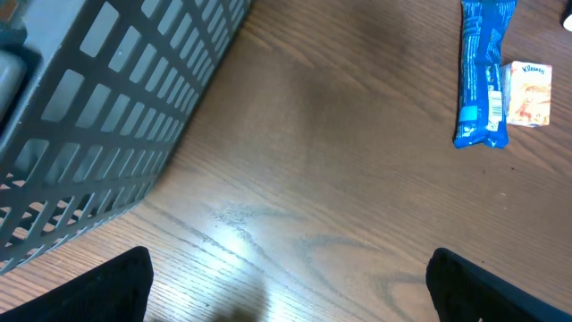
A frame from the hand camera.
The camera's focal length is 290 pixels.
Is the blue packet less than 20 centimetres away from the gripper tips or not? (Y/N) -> N.
